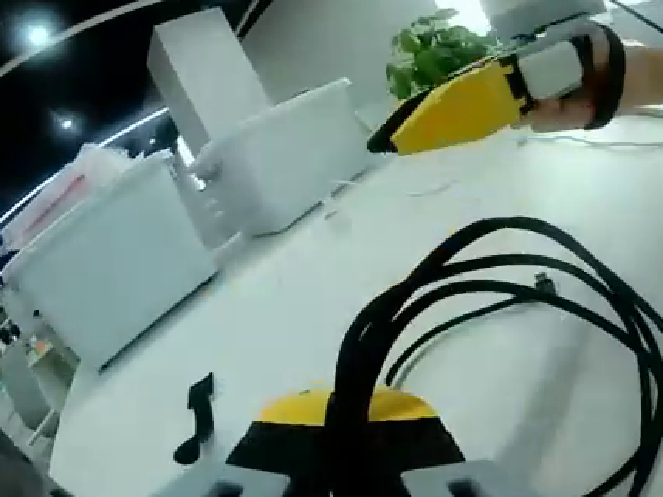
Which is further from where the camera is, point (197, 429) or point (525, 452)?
point (197, 429)

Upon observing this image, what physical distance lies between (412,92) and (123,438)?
3.154ft

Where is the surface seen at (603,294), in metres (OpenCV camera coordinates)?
(0.158, 0.031, 0.141)

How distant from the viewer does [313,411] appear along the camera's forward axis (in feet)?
0.283

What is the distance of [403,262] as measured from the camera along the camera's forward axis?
0.320 m

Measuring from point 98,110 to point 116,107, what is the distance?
1.051ft

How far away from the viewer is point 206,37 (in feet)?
8.194

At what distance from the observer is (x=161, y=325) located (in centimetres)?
55.5

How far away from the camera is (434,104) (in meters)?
0.118

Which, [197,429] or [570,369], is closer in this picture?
[570,369]

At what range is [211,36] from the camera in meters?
2.526

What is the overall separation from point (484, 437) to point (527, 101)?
0.514ft

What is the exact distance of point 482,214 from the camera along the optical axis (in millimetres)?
315

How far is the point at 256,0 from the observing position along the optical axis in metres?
3.023

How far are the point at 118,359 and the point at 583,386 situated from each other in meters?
0.689

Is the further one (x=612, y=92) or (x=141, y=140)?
(x=141, y=140)

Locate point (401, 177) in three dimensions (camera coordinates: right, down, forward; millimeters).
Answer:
(135, -136, 607)
